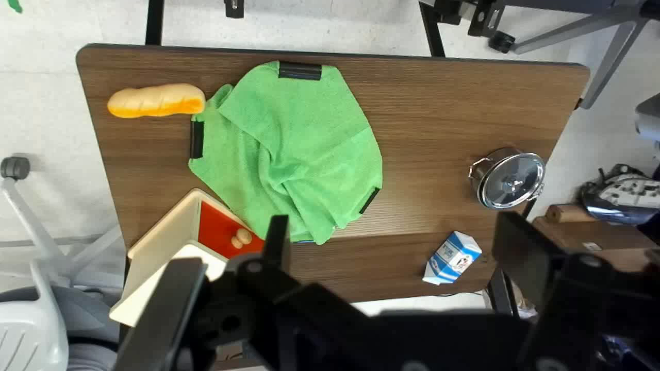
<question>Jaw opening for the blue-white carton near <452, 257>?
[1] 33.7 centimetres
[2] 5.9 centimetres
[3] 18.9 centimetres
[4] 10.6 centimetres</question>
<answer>[2] 5.9 centimetres</answer>
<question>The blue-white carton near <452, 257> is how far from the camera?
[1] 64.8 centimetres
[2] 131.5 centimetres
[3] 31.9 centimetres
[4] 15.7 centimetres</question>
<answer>[1] 64.8 centimetres</answer>
